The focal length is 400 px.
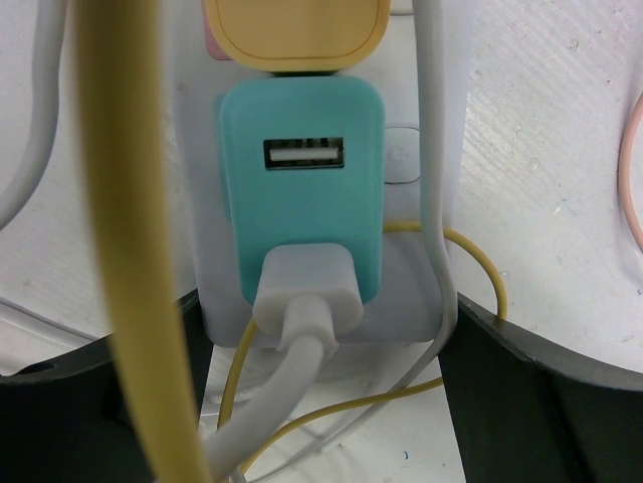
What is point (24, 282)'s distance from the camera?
138mm

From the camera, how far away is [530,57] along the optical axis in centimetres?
11.7

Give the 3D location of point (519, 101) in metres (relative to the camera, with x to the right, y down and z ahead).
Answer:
(0.059, -0.046, 0.122)

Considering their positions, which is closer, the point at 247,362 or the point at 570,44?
the point at 570,44

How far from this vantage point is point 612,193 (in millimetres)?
134

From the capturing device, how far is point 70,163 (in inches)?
4.87

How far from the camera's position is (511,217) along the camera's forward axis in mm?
136

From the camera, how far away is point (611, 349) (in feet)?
0.519

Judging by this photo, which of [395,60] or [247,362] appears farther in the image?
[247,362]

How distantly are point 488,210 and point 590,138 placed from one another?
0.127ft

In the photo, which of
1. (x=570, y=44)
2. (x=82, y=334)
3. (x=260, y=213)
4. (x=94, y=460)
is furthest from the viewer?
(x=82, y=334)

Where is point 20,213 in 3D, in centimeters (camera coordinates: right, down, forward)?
(-10.2, -1.1, 12.9)

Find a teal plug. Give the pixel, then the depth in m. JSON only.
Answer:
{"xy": [302, 171], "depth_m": 0.093}

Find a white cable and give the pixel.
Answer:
(302, 303)

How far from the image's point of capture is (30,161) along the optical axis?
12.3cm

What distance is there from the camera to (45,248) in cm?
13.4

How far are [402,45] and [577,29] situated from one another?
5.8 centimetres

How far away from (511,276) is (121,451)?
13.1cm

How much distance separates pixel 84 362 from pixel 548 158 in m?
0.140
